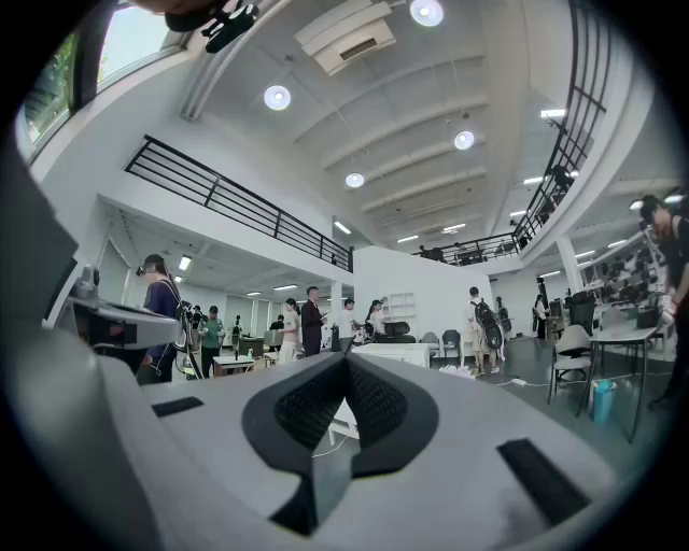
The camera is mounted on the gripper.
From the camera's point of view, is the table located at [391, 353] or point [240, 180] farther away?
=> Point [240, 180].
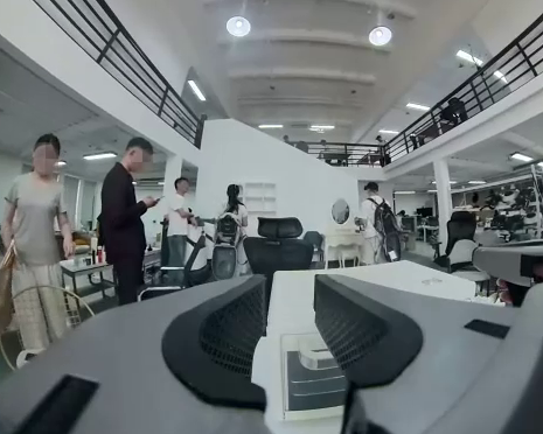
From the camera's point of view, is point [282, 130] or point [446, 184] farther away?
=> Point [282, 130].
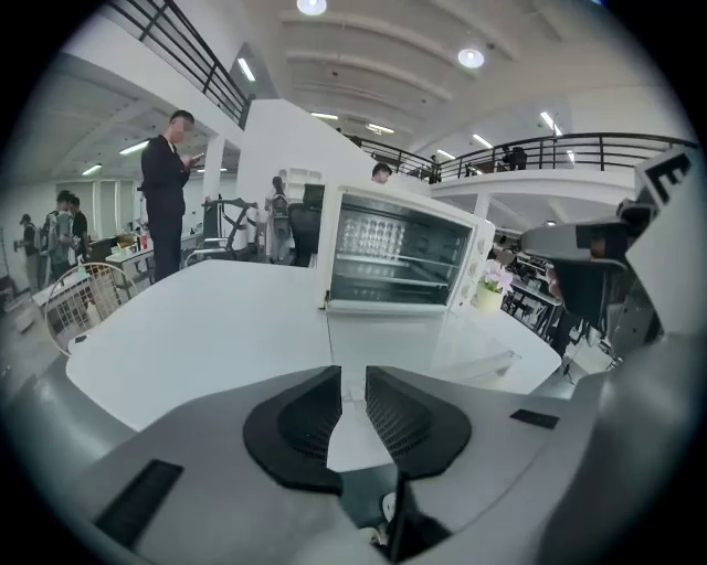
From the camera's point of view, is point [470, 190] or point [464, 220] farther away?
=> Point [470, 190].
